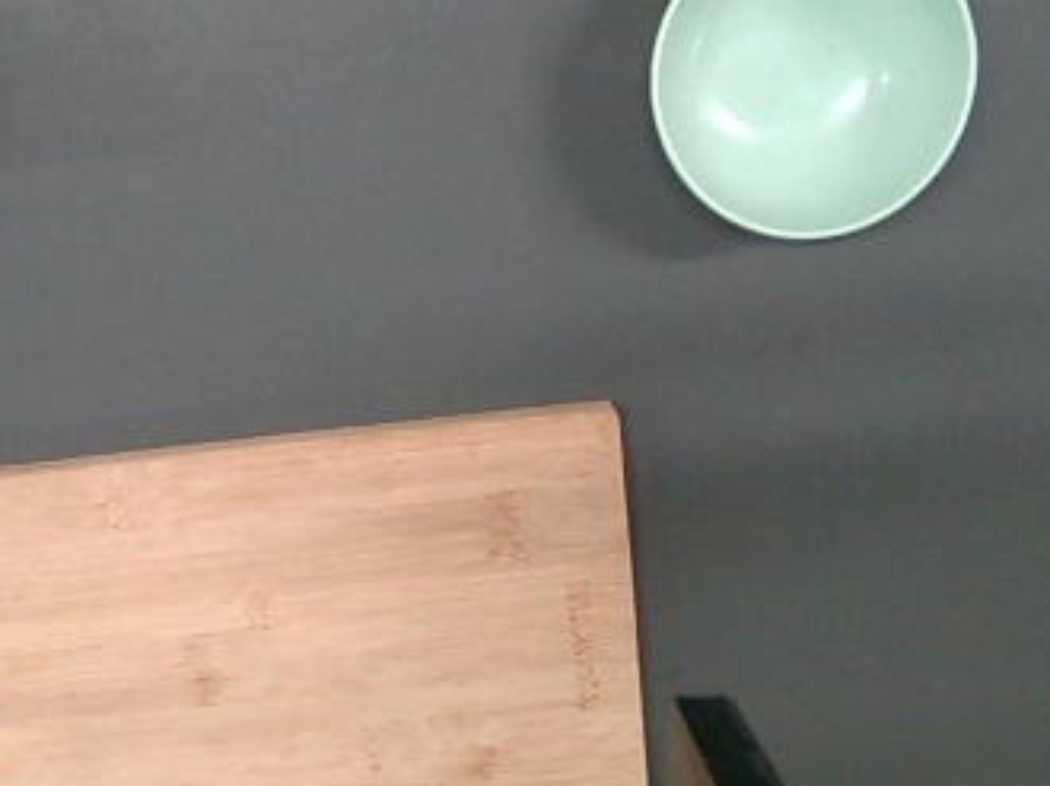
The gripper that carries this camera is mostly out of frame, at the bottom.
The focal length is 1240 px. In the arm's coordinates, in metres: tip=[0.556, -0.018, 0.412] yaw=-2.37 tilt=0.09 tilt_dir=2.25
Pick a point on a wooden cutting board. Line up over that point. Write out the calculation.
Wooden cutting board: at (294, 650)
Going straight down, the gripper lands at: (376, 284)
Gap right in the picture ≈ -0.045 m
Gap up in the picture ≈ -0.178 m
Picture right, in the arm's axes = (cos(yaw), sin(yaw)) = (cos(-2.37), sin(-2.37)) = (-0.717, -0.697)
Picture up, in the arm's axes = (-sin(yaw), cos(yaw)) = (0.697, -0.717)
Move = gap right · picture right + gap up · picture up = -0.045 · (-0.717, -0.697) + (-0.178) · (0.697, -0.717) = (-0.092, 0.159) m
Target = tip + move = (0.556, -0.018) + (-0.092, 0.159) = (0.464, 0.141) m
Distance to move = √((-0.092)² + 0.159²) = 0.184 m
Lined up to begin with (within 0.02 m)? 0.184 ≥ 0.02, so no
